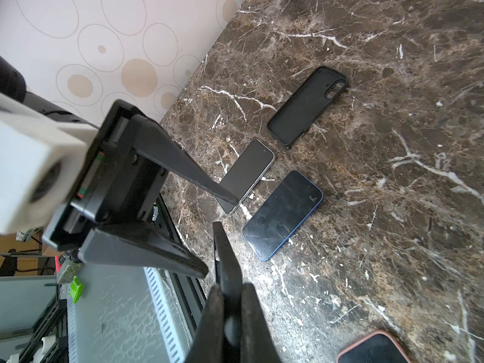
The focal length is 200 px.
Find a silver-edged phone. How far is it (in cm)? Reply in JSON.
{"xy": [249, 174], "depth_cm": 40.2}
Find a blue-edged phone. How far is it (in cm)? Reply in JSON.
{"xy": [284, 217], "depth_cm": 33.7}
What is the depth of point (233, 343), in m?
0.067
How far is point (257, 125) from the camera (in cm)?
43.6
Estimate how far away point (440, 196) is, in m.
0.246
